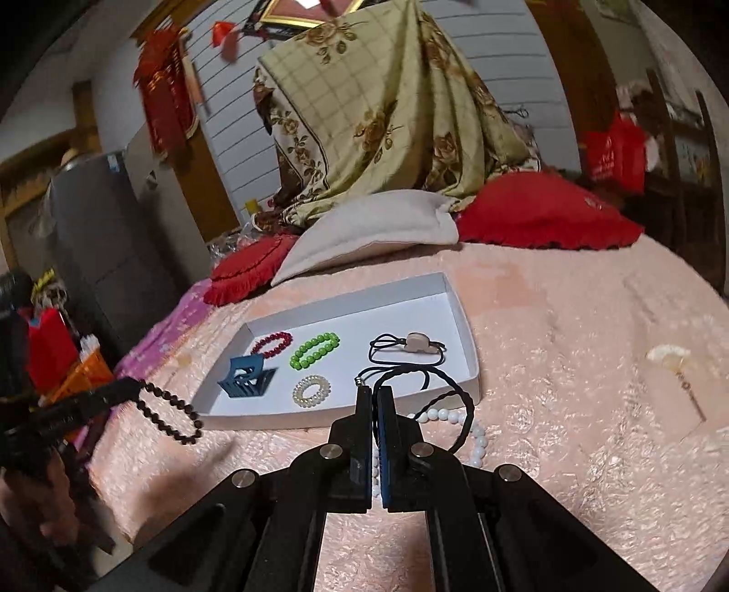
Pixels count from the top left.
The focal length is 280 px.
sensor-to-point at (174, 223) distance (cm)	150.3
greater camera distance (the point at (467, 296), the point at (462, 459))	point at (467, 296)
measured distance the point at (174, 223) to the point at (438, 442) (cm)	204.2
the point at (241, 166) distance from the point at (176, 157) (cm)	48.6
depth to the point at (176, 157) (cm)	116.2
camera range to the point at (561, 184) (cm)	41.8
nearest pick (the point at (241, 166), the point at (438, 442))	point at (438, 442)
